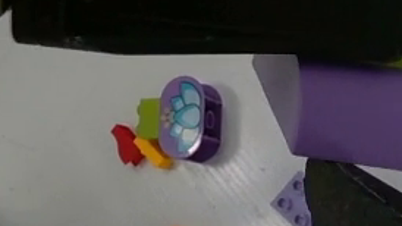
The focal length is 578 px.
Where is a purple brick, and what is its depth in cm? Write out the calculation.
Position in the image: (360, 114)
Opposite edges: (337, 160), (347, 68)
Size in pixels = sqrt((347 - 337)^2 + (160 - 68)^2) = 93 px
Real size ≈ 2.0 cm
Distance = focal length * real size / size in pixels = 578 * 2.0 / 93 = 12.4 cm
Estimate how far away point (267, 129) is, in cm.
42.8
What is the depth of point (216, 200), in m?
0.438
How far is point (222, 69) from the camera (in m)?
0.459
